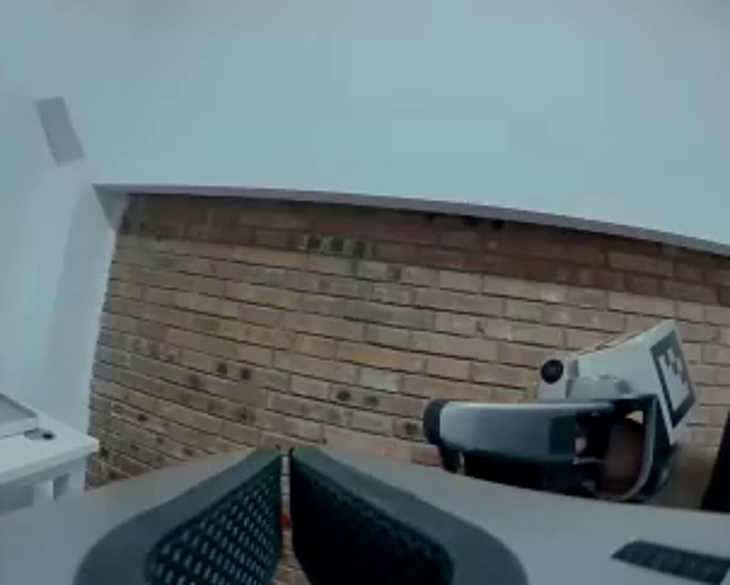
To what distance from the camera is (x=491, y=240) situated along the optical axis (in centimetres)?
99.0

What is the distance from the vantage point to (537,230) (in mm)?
987

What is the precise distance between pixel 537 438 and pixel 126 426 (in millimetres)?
1222

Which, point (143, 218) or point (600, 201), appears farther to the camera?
point (143, 218)

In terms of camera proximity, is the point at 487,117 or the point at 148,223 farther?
the point at 148,223

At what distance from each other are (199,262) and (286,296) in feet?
0.993

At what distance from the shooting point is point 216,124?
0.917 meters

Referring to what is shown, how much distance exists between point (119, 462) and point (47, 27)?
148.2 cm

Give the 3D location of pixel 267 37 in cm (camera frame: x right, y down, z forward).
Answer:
(-26.8, -78.6, 93.9)

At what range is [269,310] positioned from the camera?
3.285 feet

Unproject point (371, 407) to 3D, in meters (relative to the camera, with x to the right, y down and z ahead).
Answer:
(0.022, 0.304, 0.960)

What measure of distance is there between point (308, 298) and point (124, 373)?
0.664 metres

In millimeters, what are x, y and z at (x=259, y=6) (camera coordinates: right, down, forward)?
(-299, -939, 954)

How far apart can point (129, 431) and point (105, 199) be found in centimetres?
79.0

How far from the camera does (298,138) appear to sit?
2.952ft

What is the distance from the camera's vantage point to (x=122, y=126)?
0.933 meters

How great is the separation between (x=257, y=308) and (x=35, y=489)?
708mm

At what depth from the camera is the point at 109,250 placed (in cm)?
104.3

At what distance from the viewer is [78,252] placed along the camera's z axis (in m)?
0.914

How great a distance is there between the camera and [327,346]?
982mm
